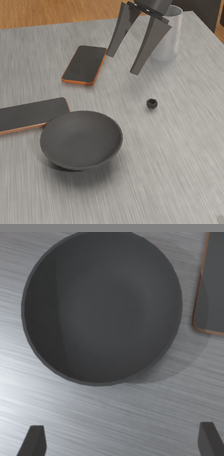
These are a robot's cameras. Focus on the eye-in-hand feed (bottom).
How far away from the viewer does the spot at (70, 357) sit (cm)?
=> 27.2 cm
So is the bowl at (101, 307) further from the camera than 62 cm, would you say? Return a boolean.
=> False
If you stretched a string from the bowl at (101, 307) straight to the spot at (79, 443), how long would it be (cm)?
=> 12.8 cm
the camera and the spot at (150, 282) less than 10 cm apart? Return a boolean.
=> False
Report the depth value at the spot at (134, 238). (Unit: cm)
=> 26.1 cm
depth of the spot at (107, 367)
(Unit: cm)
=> 26.6 cm
